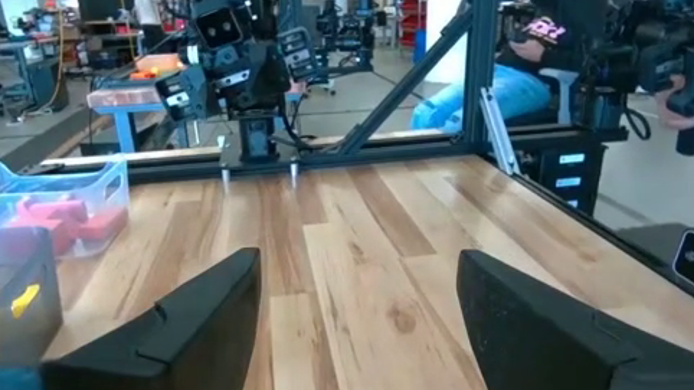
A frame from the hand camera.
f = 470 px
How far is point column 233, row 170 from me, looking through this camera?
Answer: Point column 233, row 170 sits about 0.724 metres away.
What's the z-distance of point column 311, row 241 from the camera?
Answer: 0.530 metres or so.
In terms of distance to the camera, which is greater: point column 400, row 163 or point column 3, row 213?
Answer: Point column 400, row 163 lies farther out.
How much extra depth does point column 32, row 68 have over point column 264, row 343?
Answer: Around 3.973 metres, I think.
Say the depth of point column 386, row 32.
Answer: The camera is 4.532 metres from point column 386, row 32.
